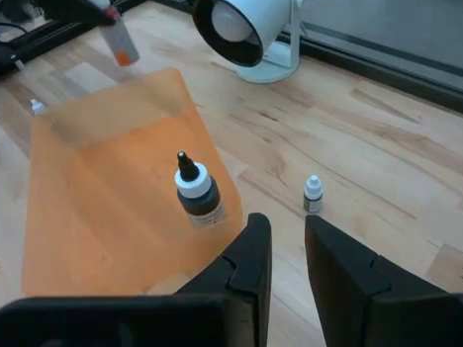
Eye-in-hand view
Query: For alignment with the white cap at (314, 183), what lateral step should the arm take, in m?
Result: Roughly 0.043 m to the right.
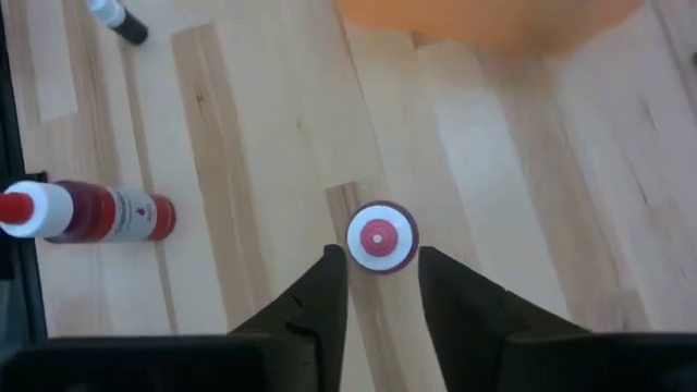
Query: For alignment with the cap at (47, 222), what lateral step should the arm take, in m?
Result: Roughly 0.158 m to the left.
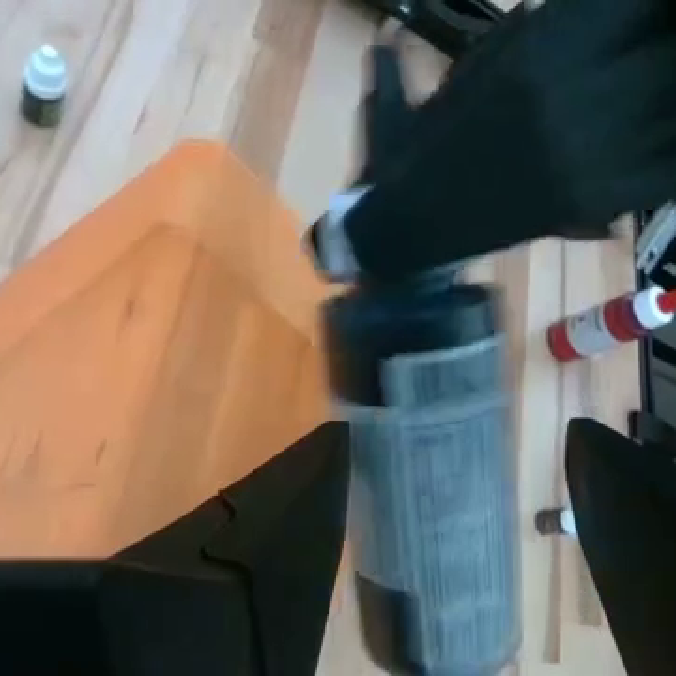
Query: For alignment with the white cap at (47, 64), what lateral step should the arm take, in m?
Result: Roughly 0.187 m to the left.
